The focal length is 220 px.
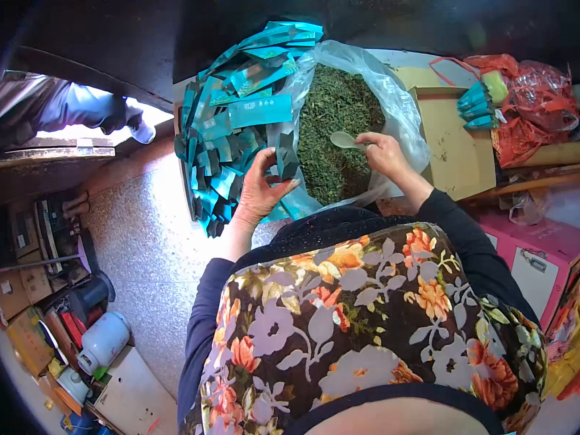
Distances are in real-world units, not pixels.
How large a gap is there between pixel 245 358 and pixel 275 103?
0.409 m

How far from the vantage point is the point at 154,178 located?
1170 millimetres

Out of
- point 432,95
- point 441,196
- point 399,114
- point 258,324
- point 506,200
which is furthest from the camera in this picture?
point 506,200

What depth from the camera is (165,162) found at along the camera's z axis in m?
1.145

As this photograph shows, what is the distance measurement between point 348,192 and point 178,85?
59.3cm

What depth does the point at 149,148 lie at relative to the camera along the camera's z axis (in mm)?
1103

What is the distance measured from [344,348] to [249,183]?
0.285m

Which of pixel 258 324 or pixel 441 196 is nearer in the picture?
pixel 258 324

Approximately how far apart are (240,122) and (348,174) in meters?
0.279

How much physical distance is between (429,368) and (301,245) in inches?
6.09

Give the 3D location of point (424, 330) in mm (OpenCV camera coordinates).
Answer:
(94, 82, 122)

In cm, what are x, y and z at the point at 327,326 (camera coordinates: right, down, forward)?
(2.6, 8.1, 14.9)

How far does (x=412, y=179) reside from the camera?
329mm

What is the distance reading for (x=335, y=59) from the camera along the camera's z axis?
1.239 ft

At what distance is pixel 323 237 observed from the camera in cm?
21.0

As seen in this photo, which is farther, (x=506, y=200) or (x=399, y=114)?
(x=506, y=200)

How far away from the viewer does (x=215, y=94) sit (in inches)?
16.23

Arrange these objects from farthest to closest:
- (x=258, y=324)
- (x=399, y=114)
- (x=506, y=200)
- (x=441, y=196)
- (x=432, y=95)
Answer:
1. (x=506, y=200)
2. (x=432, y=95)
3. (x=399, y=114)
4. (x=441, y=196)
5. (x=258, y=324)

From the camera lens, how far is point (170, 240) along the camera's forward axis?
1.236 m

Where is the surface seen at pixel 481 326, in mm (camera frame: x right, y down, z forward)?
(139, 83, 103)

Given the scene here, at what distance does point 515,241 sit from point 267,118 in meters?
1.050

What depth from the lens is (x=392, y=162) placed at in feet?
1.135
